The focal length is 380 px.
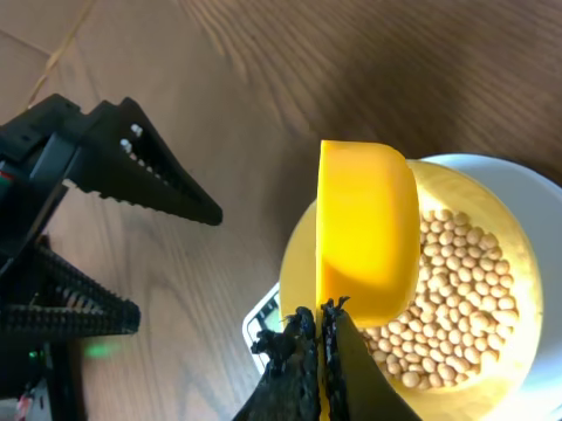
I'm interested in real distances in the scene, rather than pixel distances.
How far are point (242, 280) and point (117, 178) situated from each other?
18.2 cm

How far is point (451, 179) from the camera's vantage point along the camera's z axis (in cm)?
16.1

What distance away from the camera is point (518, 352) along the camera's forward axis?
0.431ft

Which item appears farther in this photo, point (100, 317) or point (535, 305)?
point (100, 317)

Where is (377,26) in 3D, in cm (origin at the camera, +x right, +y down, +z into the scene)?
(7.9, -15.1, 30.5)

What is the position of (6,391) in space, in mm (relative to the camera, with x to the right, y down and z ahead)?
(-298, 197, 434)

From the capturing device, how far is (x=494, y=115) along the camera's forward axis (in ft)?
0.756

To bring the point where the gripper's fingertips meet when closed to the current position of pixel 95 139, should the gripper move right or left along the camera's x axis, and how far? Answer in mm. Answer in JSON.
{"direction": "left", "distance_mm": 79}

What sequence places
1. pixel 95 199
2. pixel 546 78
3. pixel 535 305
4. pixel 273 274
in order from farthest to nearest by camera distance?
pixel 95 199 > pixel 273 274 > pixel 546 78 > pixel 535 305

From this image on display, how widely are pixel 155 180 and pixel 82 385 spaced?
37.6 cm

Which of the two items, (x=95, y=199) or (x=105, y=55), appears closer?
(x=95, y=199)

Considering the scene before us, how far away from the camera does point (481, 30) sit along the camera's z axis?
24.9 centimetres

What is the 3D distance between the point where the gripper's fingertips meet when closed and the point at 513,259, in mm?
94

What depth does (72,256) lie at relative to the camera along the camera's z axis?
1.741 ft

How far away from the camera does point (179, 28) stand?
505 mm

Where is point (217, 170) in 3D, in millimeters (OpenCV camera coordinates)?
(-63, -40, 385)

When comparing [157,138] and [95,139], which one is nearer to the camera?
[95,139]

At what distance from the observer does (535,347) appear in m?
0.122

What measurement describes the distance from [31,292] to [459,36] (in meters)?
0.317

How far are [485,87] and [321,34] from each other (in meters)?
0.163

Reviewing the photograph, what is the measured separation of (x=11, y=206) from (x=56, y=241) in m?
0.465

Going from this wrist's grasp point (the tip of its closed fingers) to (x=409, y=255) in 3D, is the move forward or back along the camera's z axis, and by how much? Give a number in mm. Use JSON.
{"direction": "forward", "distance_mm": 18}

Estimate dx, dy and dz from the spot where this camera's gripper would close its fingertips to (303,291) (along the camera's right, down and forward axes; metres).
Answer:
(0.006, 0.008, 0.105)

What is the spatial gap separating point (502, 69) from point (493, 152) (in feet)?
0.188

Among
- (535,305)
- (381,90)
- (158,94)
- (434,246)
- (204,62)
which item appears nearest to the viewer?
(535,305)

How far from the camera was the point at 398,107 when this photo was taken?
0.275 m

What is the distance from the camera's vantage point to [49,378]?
44.3 cm
